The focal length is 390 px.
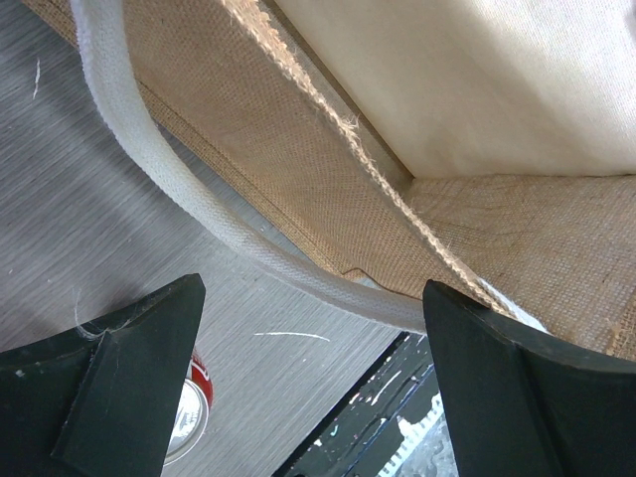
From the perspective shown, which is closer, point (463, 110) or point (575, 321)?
point (575, 321)

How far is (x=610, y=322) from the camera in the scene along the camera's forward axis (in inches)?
7.15

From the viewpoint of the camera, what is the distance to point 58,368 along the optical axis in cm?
6.6

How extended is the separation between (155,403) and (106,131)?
0.745ft

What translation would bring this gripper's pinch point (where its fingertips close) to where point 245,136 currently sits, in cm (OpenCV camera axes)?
(-4.1, -8.0, 8.6)

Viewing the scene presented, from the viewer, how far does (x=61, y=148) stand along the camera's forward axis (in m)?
0.26

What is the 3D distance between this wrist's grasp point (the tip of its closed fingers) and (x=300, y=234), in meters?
0.20

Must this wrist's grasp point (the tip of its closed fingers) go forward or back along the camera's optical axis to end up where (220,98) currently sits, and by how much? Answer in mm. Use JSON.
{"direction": "forward", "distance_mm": 57}

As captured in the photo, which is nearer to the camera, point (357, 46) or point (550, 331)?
point (550, 331)

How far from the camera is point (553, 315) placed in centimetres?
19.8

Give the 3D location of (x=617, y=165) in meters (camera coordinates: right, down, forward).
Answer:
(0.173, -0.043, 0.222)

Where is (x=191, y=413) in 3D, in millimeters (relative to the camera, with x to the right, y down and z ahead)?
(-70, 95, 212)

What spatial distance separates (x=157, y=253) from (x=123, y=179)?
6.0 centimetres

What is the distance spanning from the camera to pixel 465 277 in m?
0.12

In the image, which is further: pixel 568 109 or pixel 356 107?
pixel 356 107

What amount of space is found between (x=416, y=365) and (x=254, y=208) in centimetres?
26.6

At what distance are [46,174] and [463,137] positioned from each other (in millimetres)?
295

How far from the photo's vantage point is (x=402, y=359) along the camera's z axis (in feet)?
1.43

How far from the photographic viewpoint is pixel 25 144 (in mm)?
249

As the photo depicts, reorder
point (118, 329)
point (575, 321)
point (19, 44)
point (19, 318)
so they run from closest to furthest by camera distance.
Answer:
1. point (118, 329)
2. point (575, 321)
3. point (19, 44)
4. point (19, 318)

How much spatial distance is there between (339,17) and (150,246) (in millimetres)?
216

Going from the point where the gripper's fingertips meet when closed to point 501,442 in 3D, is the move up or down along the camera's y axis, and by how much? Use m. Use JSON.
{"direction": "down", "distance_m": 0.029}

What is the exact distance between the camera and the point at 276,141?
0.22 meters

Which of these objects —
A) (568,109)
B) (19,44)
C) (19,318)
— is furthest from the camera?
(19,318)

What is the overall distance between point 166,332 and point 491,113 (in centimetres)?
23.7

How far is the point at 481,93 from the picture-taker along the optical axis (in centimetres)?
24.2

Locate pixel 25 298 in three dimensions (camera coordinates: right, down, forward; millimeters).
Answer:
(-201, 40, 263)
